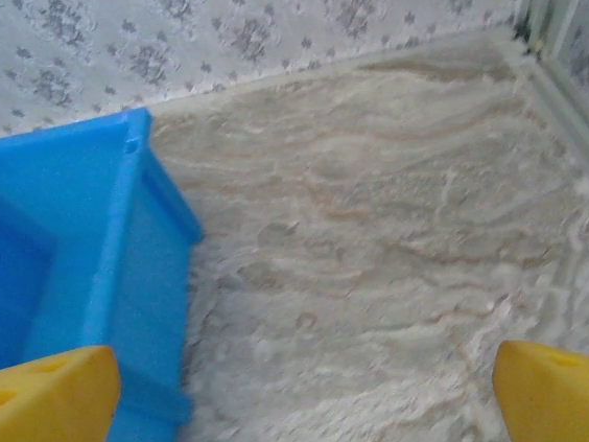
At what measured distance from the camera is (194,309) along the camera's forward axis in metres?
0.310

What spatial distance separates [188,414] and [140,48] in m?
0.361

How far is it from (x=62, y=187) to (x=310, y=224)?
194 millimetres

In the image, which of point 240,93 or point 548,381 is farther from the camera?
point 240,93

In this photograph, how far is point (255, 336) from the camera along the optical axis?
0.289 meters

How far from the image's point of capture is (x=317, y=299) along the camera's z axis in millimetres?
295

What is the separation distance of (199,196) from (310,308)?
5.93 inches

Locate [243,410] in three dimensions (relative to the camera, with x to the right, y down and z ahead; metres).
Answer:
(-0.032, 0.121, 0.264)

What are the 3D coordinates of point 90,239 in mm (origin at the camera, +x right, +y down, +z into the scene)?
(-180, 16, 362)

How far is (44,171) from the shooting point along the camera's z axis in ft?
0.978

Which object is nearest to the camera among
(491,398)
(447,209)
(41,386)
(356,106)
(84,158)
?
(41,386)

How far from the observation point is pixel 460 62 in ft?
1.319

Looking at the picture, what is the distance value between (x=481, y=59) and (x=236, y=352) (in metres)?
0.360

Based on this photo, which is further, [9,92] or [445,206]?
[9,92]

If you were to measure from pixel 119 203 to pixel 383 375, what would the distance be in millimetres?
191

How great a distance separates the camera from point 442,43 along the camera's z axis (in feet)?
1.438

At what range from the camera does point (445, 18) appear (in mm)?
435

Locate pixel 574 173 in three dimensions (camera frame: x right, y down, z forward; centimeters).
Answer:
(21.8, -3.6, 30.9)

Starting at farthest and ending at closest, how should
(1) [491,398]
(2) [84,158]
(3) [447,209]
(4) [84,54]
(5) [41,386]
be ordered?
(4) [84,54]
(3) [447,209]
(2) [84,158]
(1) [491,398]
(5) [41,386]

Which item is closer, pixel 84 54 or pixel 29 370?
pixel 29 370

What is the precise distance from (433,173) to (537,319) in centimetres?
13.4

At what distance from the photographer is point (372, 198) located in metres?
0.334

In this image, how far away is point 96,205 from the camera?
335 millimetres
